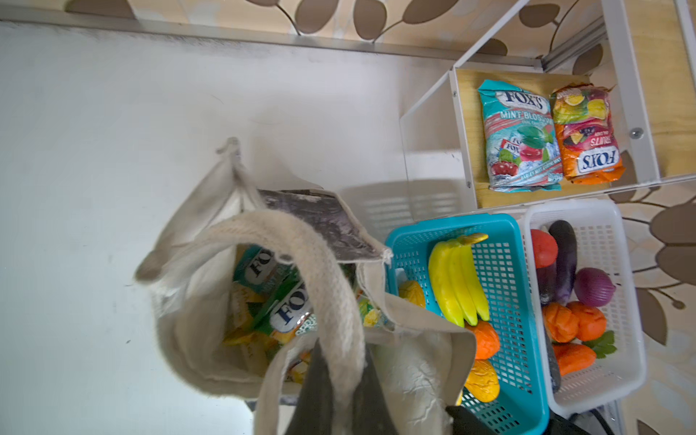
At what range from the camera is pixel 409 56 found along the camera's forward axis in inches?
21.43

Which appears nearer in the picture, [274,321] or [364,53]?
[274,321]

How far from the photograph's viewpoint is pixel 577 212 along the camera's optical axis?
1.741 feet

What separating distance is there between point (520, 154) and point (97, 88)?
0.64 metres

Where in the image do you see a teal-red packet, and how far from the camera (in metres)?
(521, 135), 0.338 metres

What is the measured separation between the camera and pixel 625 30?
0.19m

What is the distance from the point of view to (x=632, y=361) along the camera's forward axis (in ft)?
1.58

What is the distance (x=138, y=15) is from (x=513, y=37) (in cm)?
76.8

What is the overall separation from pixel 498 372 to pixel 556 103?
459 mm

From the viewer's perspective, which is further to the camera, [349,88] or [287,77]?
[349,88]

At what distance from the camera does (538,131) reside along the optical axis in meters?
0.34

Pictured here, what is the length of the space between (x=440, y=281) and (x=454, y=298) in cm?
3.9

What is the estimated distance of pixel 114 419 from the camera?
344mm

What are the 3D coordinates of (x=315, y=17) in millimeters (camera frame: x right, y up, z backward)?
(-61, 354, -459)

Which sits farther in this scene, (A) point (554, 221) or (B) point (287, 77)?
(A) point (554, 221)

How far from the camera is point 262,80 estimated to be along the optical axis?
1.468ft

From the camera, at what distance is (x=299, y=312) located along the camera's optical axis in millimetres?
281

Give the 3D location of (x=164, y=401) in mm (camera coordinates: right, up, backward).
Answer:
(-274, -257, -360)
